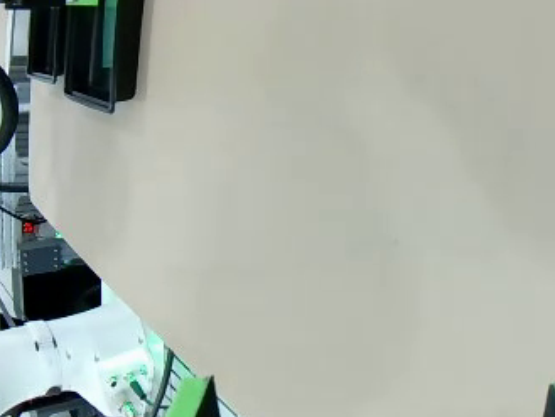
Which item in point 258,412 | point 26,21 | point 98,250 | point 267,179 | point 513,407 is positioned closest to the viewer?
point 513,407

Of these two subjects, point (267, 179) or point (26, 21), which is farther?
point (26, 21)

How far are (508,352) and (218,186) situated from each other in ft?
0.88

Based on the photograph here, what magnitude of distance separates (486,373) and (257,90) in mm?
245

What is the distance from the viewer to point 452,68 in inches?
11.38

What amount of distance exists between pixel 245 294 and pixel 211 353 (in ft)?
0.27

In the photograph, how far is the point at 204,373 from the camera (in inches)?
20.54

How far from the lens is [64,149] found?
76.6 cm

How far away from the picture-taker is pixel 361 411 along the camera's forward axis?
36.5 centimetres

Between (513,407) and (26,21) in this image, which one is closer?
(513,407)

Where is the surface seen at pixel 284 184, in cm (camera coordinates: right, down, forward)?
(0.4, -1.6, 40.5)

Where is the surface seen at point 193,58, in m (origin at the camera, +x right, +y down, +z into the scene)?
(-0.072, -0.123, 0.486)

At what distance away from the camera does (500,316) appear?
0.915 feet

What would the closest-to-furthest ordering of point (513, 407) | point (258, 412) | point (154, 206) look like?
point (513, 407) < point (258, 412) < point (154, 206)

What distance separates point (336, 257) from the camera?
36.9 cm

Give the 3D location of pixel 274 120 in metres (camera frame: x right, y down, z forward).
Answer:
(-0.003, -0.059, 0.407)

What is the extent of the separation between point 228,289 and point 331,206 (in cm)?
14.3

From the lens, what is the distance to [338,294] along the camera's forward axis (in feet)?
1.22

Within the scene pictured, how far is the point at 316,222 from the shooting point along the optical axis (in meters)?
0.38

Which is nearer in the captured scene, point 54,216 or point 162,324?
point 162,324

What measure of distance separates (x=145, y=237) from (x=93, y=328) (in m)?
0.39

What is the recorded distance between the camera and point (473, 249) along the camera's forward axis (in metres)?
0.29

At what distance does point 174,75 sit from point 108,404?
61.0cm
